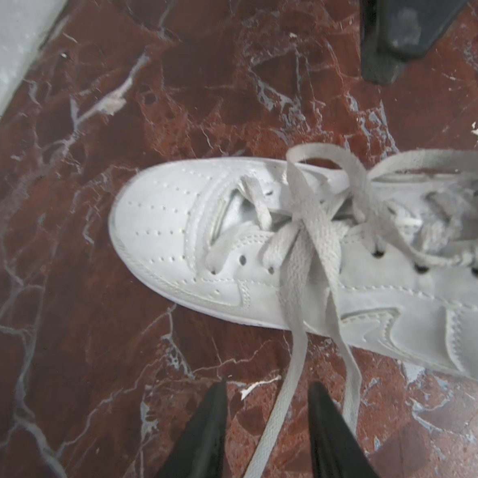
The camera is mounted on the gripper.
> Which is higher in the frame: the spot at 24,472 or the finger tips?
the finger tips
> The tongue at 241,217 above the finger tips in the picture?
yep
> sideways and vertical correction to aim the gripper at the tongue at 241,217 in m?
left 0.011 m, up 0.041 m
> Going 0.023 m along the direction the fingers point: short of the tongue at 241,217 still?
yep
